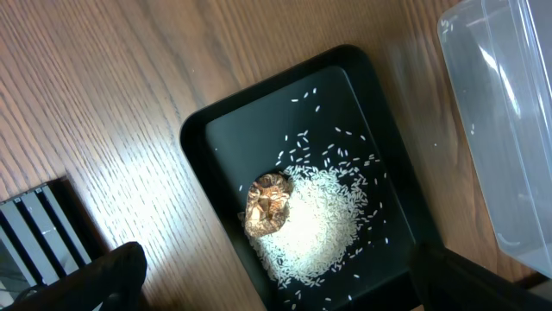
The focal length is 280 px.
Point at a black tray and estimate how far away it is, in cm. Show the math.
Location: (235, 132)
Edge pixels: (232, 243), (409, 161)
Apparent span = sqrt((409 - 232)**2 + (243 - 161)**2) = 195 px
Physical span ~ 19.4 cm
Distance from the camera = focal length * physical span / apparent span = 280 * 19.4 / 195 = 27.9 cm
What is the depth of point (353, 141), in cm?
29.9
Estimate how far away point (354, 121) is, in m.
0.297
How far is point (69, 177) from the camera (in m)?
0.275
